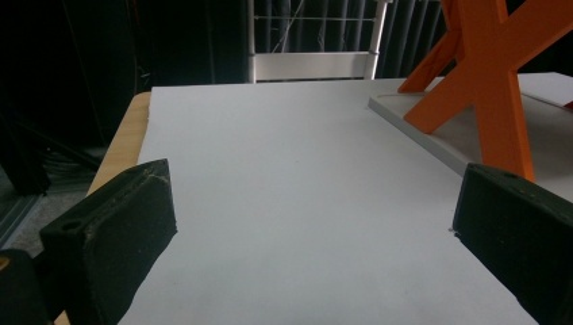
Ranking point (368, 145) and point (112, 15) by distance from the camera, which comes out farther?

point (112, 15)

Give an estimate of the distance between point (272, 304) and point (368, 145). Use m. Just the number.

0.184

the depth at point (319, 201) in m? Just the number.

0.210

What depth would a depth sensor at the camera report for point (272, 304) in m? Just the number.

0.143

